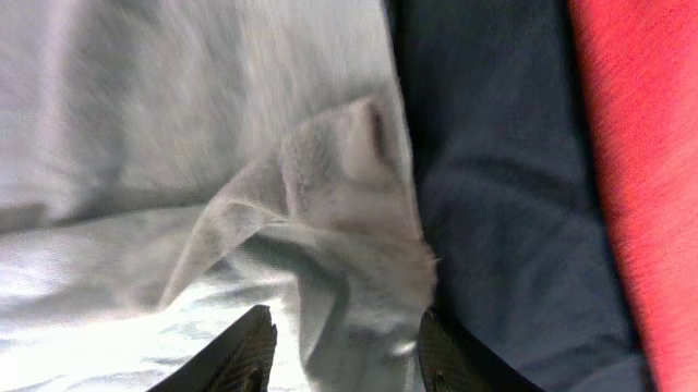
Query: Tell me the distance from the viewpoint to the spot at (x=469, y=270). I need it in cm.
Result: roughly 8.6 cm
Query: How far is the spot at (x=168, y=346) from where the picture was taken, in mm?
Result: roughly 122 mm
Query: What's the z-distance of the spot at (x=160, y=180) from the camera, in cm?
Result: roughly 11.5 cm
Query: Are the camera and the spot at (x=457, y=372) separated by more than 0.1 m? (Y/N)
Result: N
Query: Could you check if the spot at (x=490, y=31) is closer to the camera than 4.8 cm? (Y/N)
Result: N
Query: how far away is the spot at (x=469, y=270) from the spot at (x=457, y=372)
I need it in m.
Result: roughly 0.026 m
